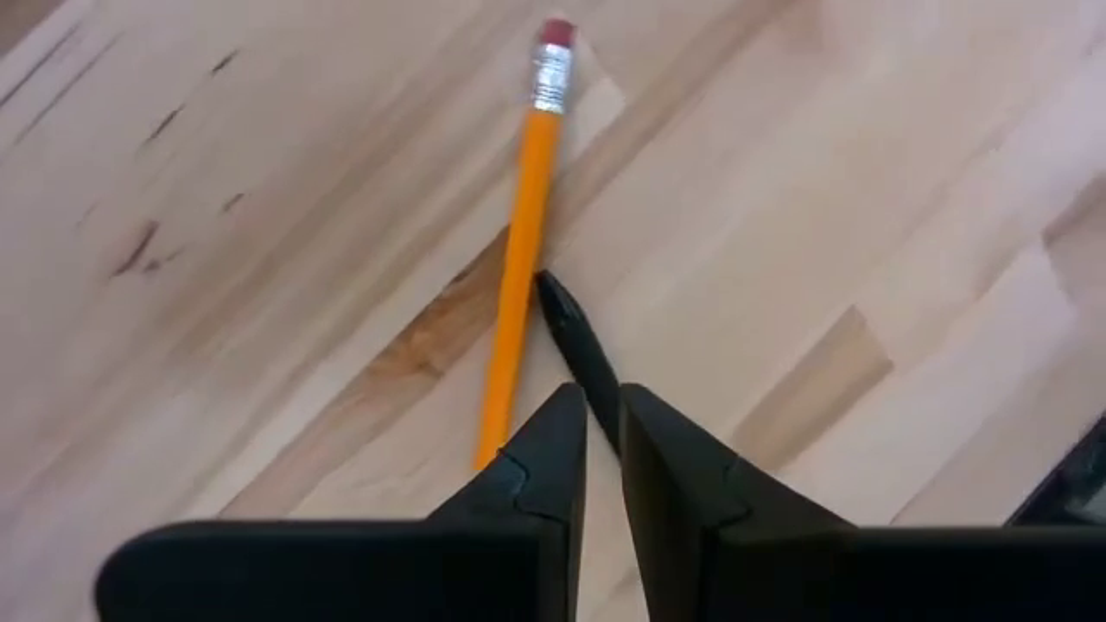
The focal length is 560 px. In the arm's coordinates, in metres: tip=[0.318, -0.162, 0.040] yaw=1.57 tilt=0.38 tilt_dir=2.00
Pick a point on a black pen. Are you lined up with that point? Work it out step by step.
Black pen: at (565, 320)
Where the gripper would land: (542, 362)
Offset right in the image ≈ 0.004 m
Offset up in the image ≈ 0.012 m
Image right, in the arm's axes = (cos(yaw), sin(yaw)) = (cos(1.57), sin(1.57)) = (0.001, 1.000)
Image up, in the arm's axes = (-sin(yaw), cos(yaw)) = (-1.000, 0.001)
Move = offset right × image right + offset up × image up = 0.004 × (0.001, 1.000) + 0.012 × (-1.000, 0.001) = (-0.012, 0.004) m
Goal = tip + move = (0.318, -0.162) + (-0.012, 0.004) = (0.306, -0.158) m
Distance to move = √((-0.012)² + 0.004²) = 0.013 m
Lined up (within 0.02 m)? 0.013 < 0.02, so yes
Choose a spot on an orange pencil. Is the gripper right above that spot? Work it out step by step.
Orange pencil: at (555, 44)
Where the gripper would land: (542, 362)
Offset right in the image ≈ 0.002 m
Offset up in the image ≈ 0.077 m
Image right, in the arm's axes = (cos(yaw), sin(yaw)) = (cos(1.57), sin(1.57)) = (0.001, 1.000)
Image up, in the arm's axes = (-sin(yaw), cos(yaw)) = (-1.000, 0.001)
Move = offset right × image right + offset up × image up = 0.002 × (0.001, 1.000) + 0.077 × (-1.000, 0.001) = (-0.077, 0.002) m
Goal = tip + move = (0.318, -0.162) + (-0.077, 0.002) = (0.241, -0.160) m
Distance to move = √((-0.077)² + 0.002²) = 0.077 m
Lined up (within 0.02 m)? 0.077 ≥ 0.02, so no
